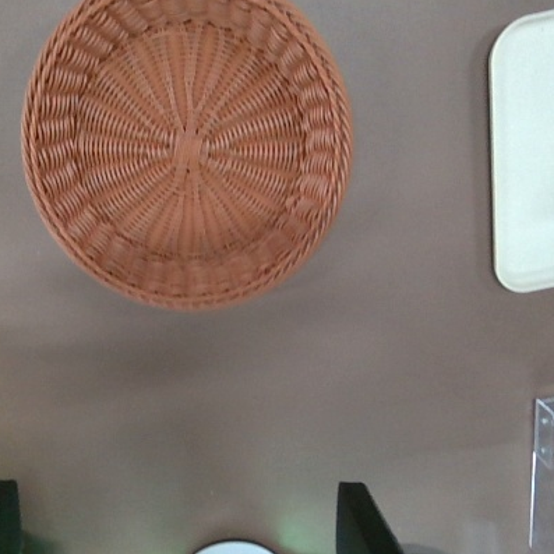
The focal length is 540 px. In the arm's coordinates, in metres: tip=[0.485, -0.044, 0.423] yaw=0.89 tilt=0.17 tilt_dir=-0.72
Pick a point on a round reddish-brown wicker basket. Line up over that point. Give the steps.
Round reddish-brown wicker basket: pixel (189, 117)
Going straight down, the gripper lands at: (210, 233)
Gap right in the picture: about -0.017 m
Gap up in the picture: about 0.111 m
Picture right, in the arm's axes = (cos(yaw), sin(yaw)) = (cos(0.89), sin(0.89)) = (0.629, 0.777)
Picture up, in the arm's axes = (-sin(yaw), cos(yaw)) = (-0.777, 0.629)
Move = gap right * picture right + gap up * picture up = -0.017 * (0.629, 0.777) + 0.111 * (-0.777, 0.629) = (-0.097, 0.057) m
New position = tip + move = (0.485, -0.044) + (-0.097, 0.057) = (0.388, 0.013) m
Distance to move = sqrt((-0.097)^2 + 0.057^2) = 0.113 m
Lined up before the move (within 0.02 m)? 0.113 >= 0.02, so no
